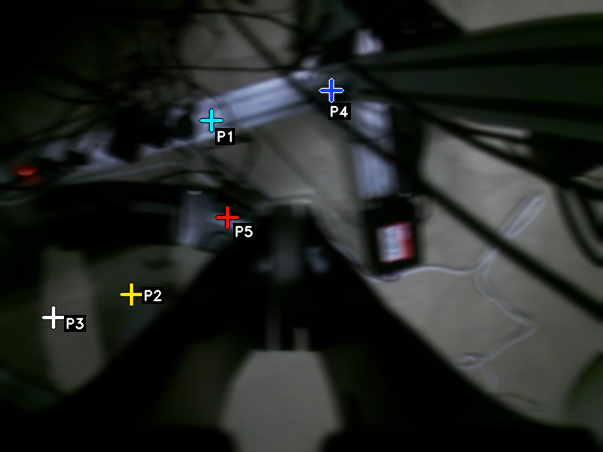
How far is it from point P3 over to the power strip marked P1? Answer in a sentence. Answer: The segment joining point P3 and the power strip marked P1 has a length of 52.2 cm.
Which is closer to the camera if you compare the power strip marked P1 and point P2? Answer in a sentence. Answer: Of the power strip marked P1 and point P2, the shallower in depth is the power strip marked P1.
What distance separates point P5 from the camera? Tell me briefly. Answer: Point P5 lies at roughly 61.9 cm from the camera.
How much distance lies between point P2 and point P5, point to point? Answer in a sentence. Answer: The vector from point P2 to point P5 has a length of 26.1 cm.
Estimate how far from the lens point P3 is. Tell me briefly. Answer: From the lens, point P3 is about 65.6 cm away.
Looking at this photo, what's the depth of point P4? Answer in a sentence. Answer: From the viewpoint of this photo, point P4 is 54.3 cm away.
